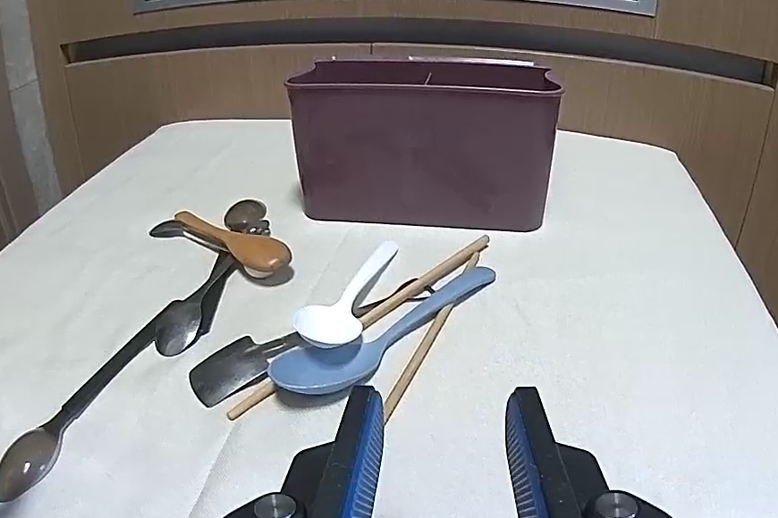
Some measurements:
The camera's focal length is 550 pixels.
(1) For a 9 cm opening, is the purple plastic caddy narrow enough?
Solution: No.
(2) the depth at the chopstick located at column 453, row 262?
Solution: Approx. 35.2 cm.
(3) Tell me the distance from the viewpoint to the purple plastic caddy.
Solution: Approx. 36.2 cm.
